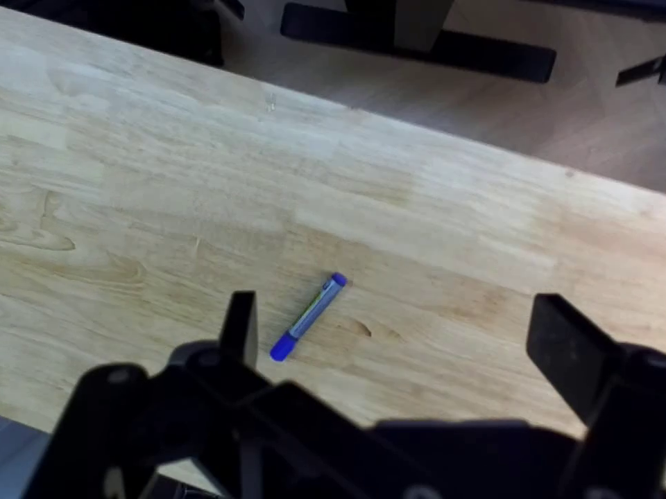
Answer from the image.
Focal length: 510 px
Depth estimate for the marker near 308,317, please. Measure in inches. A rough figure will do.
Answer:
The marker near 308,317 is at a depth of 23 in.
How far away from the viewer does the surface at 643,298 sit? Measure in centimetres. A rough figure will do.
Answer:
The surface at 643,298 is at a depth of 55 cm.
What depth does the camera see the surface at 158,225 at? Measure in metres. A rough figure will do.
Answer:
Looking through the camera, the surface at 158,225 is about 0.59 m away.
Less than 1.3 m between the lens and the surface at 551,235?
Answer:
Yes.
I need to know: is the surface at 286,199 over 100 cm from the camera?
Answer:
No.
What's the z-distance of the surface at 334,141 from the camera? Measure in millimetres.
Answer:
The z-distance from the camera to the surface at 334,141 is 550 mm.
